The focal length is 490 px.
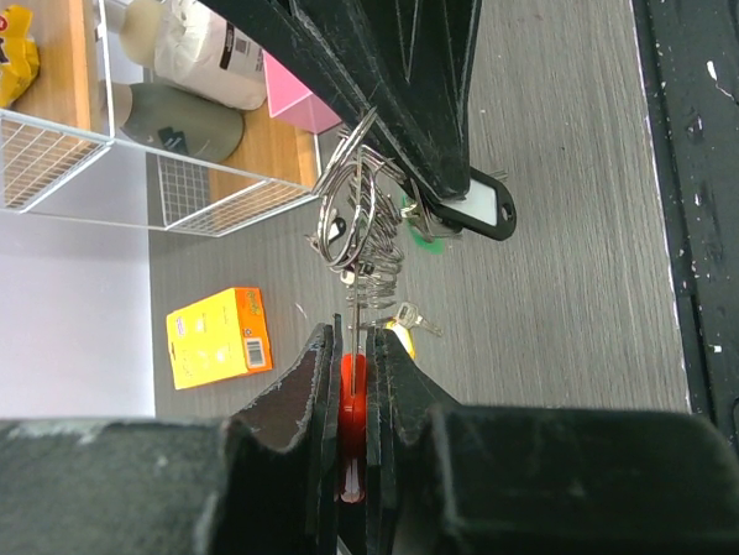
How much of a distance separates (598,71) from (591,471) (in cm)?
42.9

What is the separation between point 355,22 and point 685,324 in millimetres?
346

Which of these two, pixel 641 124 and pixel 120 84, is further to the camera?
pixel 120 84

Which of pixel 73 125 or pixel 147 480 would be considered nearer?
pixel 147 480

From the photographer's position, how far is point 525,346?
1.353 feet

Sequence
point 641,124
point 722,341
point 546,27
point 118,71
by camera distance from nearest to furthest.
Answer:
1. point 722,341
2. point 641,124
3. point 546,27
4. point 118,71

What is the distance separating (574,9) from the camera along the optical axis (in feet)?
1.30

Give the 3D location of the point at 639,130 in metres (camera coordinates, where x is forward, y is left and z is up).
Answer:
(0.366, -0.205, 0.112)

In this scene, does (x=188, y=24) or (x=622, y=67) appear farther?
(x=188, y=24)

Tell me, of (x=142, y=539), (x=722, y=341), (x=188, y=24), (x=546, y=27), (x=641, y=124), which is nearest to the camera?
(x=142, y=539)

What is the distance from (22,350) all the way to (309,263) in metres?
0.41

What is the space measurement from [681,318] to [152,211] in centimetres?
72.1

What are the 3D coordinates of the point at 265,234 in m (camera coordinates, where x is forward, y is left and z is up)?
(0.609, 0.131, 0.054)

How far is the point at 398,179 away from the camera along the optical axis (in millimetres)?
144

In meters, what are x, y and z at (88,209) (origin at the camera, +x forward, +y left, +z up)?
(0.719, 0.422, 0.102)

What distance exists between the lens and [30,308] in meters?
0.64

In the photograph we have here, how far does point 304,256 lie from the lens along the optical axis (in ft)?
1.86

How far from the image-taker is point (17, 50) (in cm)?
40.2

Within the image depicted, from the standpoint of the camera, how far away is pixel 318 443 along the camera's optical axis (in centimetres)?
7.6

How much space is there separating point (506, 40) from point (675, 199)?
20.1 cm

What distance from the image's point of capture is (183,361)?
630 mm

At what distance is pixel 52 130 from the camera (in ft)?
1.08

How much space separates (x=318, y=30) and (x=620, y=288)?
331mm
